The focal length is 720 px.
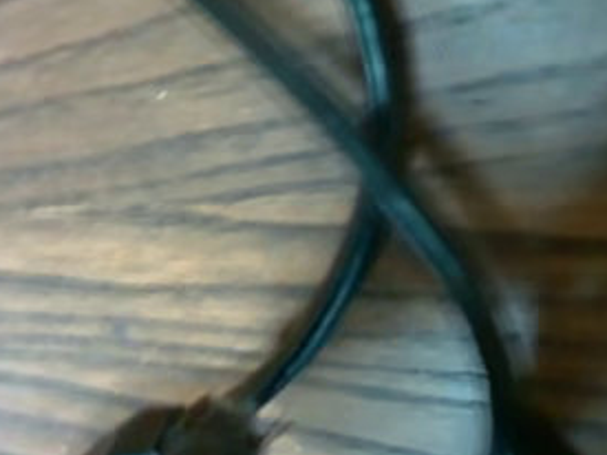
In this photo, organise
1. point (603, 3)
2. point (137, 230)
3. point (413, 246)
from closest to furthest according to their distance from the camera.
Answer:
point (603, 3)
point (413, 246)
point (137, 230)

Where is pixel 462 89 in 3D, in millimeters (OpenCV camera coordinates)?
(18, -16, 81)

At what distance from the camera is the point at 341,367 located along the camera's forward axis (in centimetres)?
10.6

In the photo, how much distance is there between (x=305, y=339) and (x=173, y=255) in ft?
0.079

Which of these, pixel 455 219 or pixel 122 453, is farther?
pixel 122 453

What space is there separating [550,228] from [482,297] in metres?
0.013

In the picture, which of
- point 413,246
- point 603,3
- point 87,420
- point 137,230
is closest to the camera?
point 603,3

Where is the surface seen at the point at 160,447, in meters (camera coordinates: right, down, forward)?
(-0.023, 0.036, 0.124)

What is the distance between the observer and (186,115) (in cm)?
10.0

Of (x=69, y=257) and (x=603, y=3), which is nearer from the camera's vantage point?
(x=603, y=3)

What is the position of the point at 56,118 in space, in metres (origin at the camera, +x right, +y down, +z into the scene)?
(-0.036, -0.016, 0.111)

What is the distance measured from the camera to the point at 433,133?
0.277ft

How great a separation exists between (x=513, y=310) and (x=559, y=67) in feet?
0.104

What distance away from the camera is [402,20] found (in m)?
0.080

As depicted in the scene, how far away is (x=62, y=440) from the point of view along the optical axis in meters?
0.144

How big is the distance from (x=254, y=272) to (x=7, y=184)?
4.5 cm

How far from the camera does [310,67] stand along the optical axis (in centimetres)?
8.8

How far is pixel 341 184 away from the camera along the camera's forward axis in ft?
0.306

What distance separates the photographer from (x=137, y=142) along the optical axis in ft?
0.346

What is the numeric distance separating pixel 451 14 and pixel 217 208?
0.145 feet

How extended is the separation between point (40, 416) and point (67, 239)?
0.042m

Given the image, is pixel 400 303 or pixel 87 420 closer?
pixel 400 303

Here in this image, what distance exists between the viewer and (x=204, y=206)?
10.5cm
